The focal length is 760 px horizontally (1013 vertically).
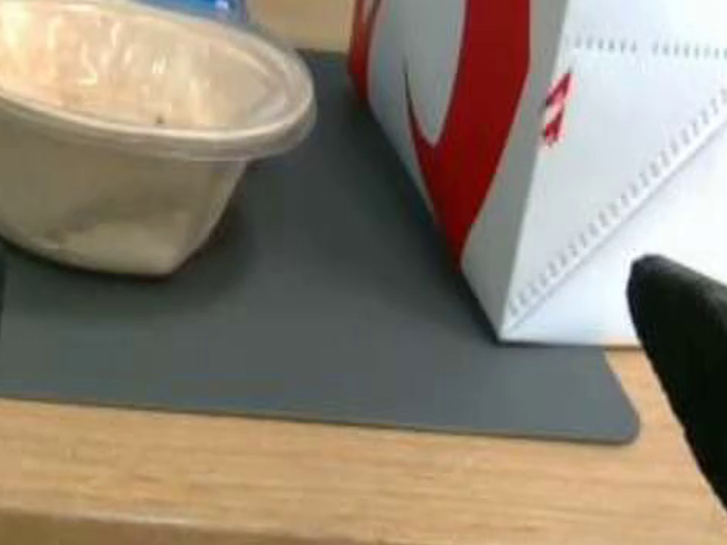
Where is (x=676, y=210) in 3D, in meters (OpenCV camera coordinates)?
(0.121, -0.019, 0.319)

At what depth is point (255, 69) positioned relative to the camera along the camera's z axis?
0.347 metres

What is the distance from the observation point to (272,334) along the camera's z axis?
1.002 ft

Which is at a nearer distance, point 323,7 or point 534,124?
point 534,124

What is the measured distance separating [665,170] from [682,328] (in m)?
0.212

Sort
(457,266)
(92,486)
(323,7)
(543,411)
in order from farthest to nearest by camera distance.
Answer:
(323,7) > (457,266) > (543,411) > (92,486)

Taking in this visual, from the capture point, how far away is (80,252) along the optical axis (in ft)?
1.000

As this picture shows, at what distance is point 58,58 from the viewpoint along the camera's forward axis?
37.7 cm

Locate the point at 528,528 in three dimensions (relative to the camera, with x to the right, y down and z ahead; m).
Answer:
(0.049, 0.059, 0.246)

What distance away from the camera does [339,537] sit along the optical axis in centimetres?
23.1

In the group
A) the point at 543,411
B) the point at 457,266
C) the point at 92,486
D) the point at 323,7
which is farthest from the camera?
the point at 323,7

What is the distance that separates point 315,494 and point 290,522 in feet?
0.045

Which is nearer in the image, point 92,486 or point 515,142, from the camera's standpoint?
point 92,486

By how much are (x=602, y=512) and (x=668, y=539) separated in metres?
0.019

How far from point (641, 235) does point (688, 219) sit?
19 mm

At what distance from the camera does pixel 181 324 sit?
0.989 ft

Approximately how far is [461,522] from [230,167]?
5.29 inches

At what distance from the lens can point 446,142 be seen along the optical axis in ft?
1.187

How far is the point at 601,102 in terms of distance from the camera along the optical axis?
0.963 feet

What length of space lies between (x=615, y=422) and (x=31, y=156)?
230mm

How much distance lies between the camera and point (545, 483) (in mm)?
265

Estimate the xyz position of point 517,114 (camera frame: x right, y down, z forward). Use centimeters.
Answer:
(5.8, -4.6, 30.7)

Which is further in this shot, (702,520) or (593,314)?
(593,314)
